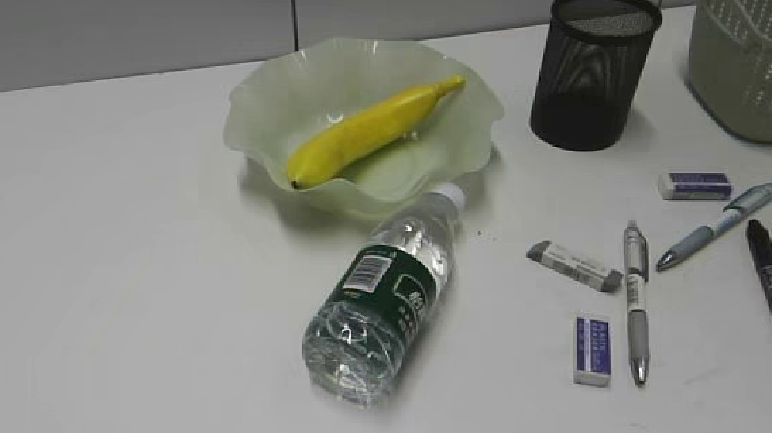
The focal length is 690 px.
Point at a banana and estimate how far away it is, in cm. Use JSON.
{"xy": [384, 122], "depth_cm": 54.9}
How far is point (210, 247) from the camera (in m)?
0.510
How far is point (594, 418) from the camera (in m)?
0.404
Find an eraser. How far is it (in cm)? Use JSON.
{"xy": [592, 332], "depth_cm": 43.5}
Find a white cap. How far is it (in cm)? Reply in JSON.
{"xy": [450, 191], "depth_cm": 48.3}
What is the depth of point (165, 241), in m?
0.515
